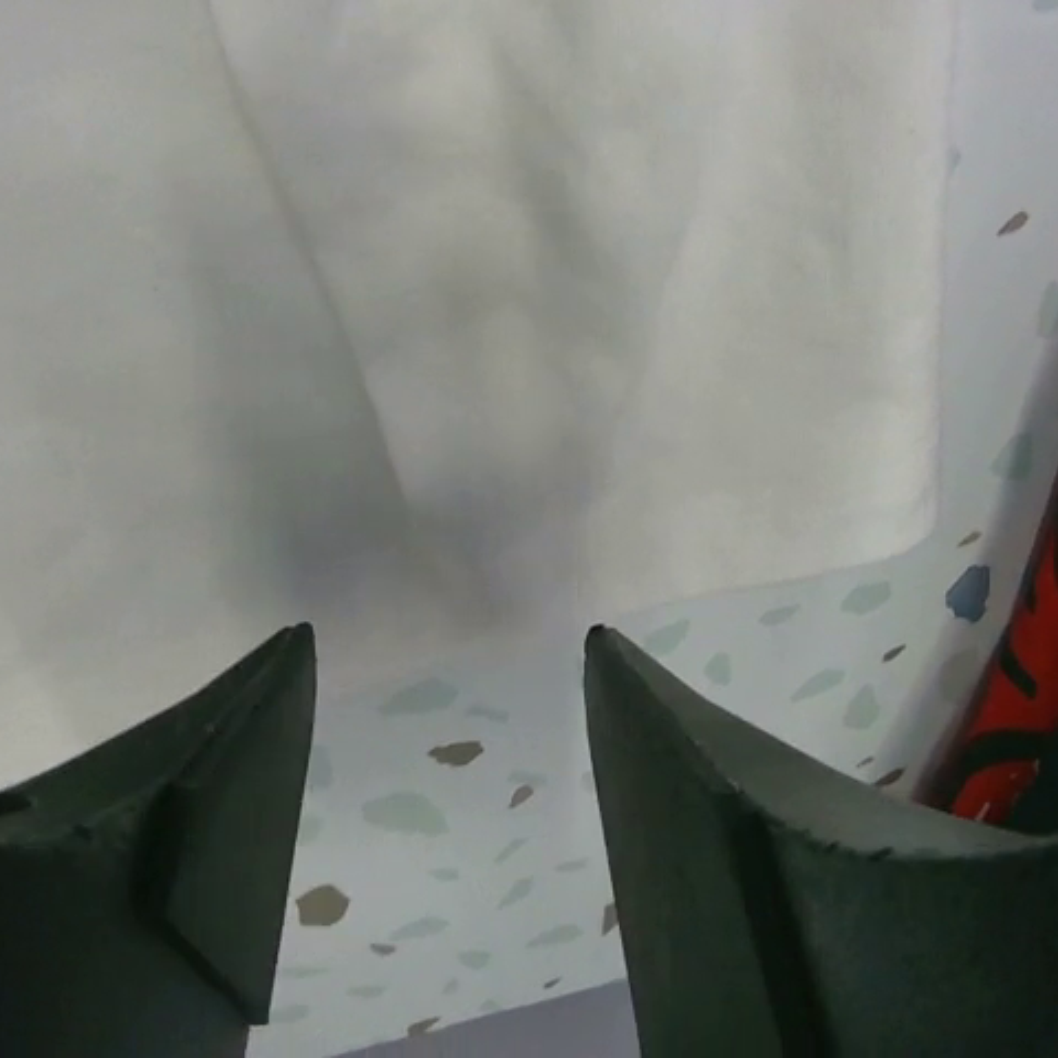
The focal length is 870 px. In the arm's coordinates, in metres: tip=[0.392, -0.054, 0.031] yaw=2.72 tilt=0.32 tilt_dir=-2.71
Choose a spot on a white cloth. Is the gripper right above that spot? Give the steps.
White cloth: pixel (168, 329)
Where the gripper would land: (422, 568)
Gap right in the picture ≈ -0.037 m
Gap up in the picture ≈ 0.051 m
Picture right, in the arm's axes = (cos(yaw), sin(yaw)) = (cos(2.72), sin(2.72)) = (-0.912, 0.409)
Picture up, in the arm's axes = (-sin(yaw), cos(yaw)) = (-0.409, -0.912)
Move = gap right · picture right + gap up · picture up = -0.037 · (-0.912, 0.409) + 0.051 · (-0.409, -0.912) = (0.013, -0.062) m
Target = tip + move = (0.392, -0.054) + (0.013, -0.062) = (0.405, -0.116) m
Distance to move = √(0.013² + (-0.062)²) = 0.063 m
Lined up (within 0.02 m)? 0.063 ≥ 0.02, so no
